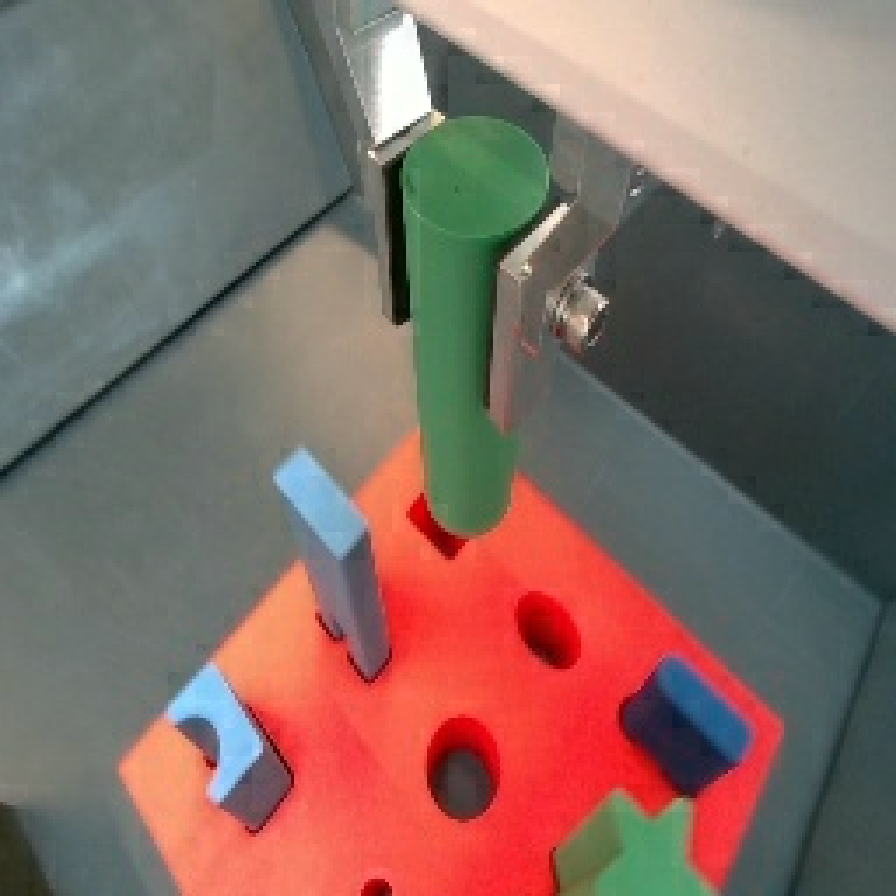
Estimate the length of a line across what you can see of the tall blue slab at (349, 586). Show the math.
True size ~ 10.1 cm
Endpoints: (301, 448), (379, 670)
Apparent size = sqrt((379 - 301)**2 + (670 - 448)**2) = 235 px
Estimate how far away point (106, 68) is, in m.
0.426
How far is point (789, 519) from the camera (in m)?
0.365
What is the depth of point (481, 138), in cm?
13.3
